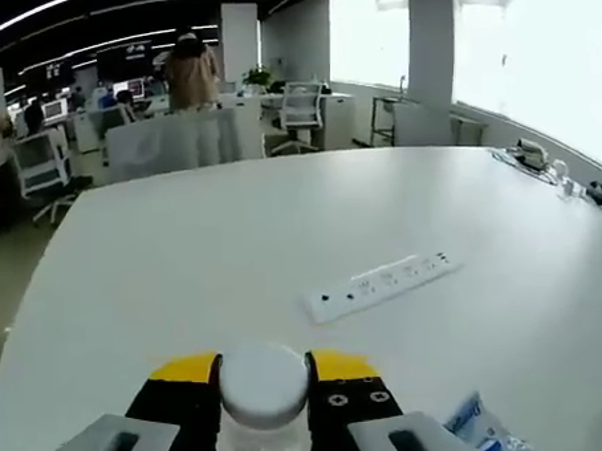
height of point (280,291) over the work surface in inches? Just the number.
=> 0.0
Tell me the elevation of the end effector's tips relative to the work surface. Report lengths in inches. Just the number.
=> 6.1
